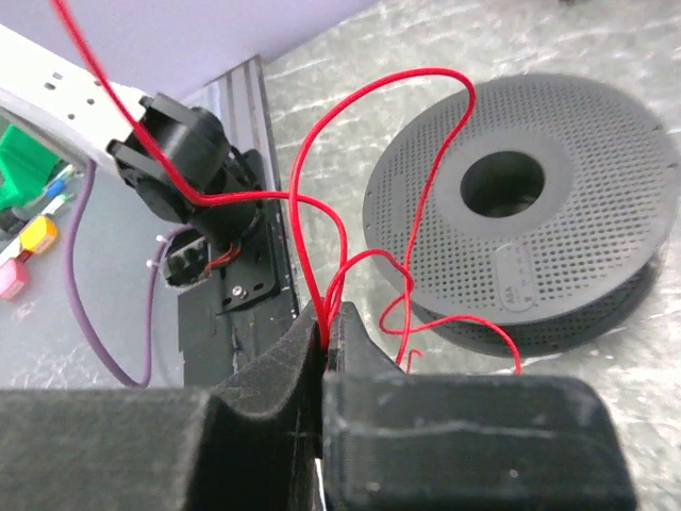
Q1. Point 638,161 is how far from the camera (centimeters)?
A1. It's 26.9 cm away.

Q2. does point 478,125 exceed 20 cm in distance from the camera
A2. Yes

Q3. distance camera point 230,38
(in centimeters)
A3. About 63.0 cm from the camera.

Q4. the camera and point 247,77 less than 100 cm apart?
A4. Yes

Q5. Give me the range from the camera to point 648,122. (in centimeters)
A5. The camera is 27.9 cm from point 648,122.

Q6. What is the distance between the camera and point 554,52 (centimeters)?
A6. Around 42.5 cm.

